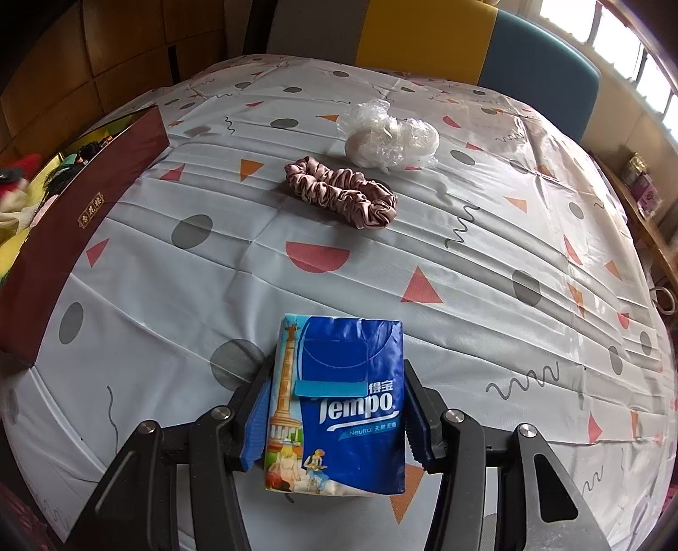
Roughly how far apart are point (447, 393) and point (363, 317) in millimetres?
60

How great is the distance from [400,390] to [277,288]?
0.082m

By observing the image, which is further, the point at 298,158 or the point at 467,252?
the point at 298,158

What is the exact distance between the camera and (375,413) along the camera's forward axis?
0.282 feet

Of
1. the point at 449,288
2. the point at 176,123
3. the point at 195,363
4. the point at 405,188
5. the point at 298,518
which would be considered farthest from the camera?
the point at 176,123

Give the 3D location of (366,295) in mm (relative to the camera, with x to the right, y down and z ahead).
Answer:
(16, 0, 142)

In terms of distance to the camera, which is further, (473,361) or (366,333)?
(473,361)

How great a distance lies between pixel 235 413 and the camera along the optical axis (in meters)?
0.075

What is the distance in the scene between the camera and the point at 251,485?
88 millimetres

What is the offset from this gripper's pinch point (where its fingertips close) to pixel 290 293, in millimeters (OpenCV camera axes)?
(-26, -38, 8)

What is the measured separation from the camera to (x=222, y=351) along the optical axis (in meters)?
0.118

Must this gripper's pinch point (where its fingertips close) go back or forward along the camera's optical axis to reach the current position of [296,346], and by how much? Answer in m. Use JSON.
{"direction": "back", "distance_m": 0.030}

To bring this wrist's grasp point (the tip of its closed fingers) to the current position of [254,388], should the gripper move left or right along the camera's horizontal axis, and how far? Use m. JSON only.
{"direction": "left", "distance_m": 0.032}

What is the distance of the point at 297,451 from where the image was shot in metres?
0.079

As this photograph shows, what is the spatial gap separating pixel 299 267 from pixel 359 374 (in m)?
0.075

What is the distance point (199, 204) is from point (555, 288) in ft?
0.938

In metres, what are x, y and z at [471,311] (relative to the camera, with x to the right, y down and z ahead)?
(0.081, 0.010, 0.142)

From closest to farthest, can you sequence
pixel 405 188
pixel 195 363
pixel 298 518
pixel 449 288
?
pixel 298 518, pixel 195 363, pixel 449 288, pixel 405 188

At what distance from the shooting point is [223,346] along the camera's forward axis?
0.119 m

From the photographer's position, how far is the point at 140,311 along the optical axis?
0.120 metres

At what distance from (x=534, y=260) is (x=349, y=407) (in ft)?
0.633

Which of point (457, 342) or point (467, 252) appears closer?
point (457, 342)

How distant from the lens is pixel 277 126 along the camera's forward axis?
230 millimetres

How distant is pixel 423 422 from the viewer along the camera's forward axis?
0.242 feet

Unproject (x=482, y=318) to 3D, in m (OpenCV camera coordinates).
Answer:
(0.087, 0.014, 0.140)

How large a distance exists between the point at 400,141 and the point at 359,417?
0.616 ft

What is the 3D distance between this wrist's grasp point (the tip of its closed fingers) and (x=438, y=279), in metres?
0.079
